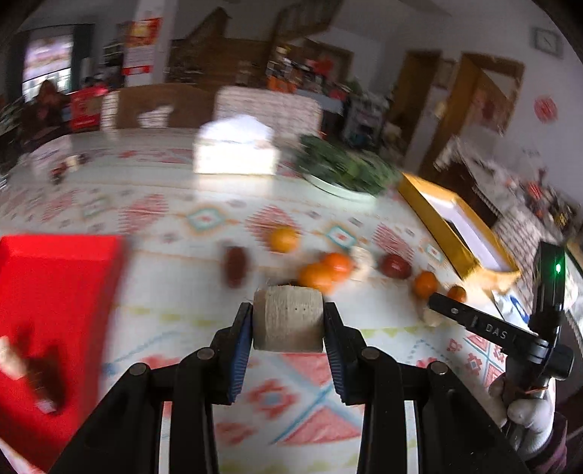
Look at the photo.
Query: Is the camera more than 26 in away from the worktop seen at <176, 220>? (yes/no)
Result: No
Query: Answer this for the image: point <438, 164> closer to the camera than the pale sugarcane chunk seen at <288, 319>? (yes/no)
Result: No
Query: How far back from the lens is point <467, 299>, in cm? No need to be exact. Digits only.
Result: 28
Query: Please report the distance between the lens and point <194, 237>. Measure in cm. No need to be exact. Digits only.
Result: 26
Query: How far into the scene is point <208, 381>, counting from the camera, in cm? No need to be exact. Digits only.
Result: 6
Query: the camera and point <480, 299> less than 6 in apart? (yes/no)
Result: No
